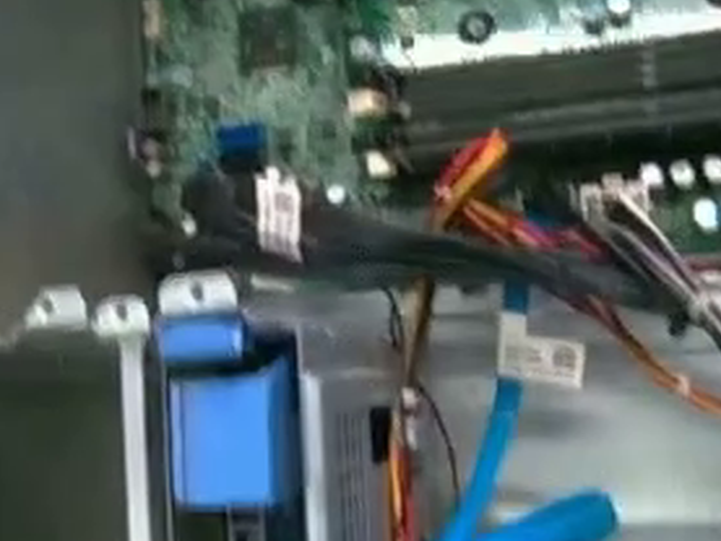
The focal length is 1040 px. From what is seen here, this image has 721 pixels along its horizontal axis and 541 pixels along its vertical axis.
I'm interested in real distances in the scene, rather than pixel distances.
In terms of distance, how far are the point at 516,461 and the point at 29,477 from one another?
162 mm

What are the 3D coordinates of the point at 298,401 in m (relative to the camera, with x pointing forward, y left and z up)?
(0.223, 0.014, -0.029)

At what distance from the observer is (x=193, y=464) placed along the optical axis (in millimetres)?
213

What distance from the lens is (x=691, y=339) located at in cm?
33.4

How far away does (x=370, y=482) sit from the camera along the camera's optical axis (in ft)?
0.868

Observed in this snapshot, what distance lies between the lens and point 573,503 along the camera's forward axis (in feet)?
0.756

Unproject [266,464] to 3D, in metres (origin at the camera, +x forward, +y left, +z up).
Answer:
(0.210, 0.019, -0.040)

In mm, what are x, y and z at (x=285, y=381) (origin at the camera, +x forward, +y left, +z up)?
(219, 16, -24)

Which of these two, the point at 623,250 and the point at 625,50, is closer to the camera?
the point at 623,250

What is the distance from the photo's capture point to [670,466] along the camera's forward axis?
0.339 meters

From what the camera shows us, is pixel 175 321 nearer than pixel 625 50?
Yes

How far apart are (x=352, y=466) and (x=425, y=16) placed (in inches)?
6.74

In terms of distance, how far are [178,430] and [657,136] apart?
17.6cm

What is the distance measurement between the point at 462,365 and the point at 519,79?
95 mm

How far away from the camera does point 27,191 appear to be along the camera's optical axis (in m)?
0.286

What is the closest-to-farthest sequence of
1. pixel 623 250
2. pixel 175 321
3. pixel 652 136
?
pixel 175 321 → pixel 623 250 → pixel 652 136

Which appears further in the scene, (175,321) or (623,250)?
(623,250)

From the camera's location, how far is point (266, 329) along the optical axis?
22.0 cm

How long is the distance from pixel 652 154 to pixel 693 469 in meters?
0.101

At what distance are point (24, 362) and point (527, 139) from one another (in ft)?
0.539

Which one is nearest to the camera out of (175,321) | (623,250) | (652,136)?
(175,321)

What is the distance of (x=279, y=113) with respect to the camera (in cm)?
36.5

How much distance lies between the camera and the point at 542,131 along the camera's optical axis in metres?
0.331
